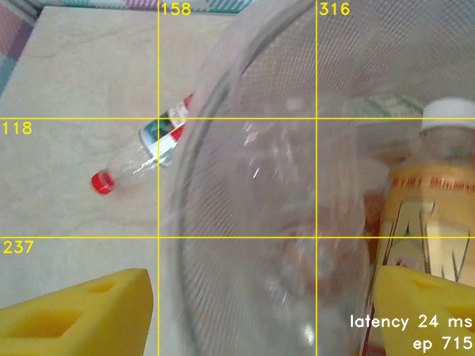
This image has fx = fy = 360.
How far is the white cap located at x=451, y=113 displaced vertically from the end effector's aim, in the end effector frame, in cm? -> 0.7 cm up
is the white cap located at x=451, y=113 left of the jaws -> no
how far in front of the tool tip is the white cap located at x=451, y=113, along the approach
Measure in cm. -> about 11.3 cm
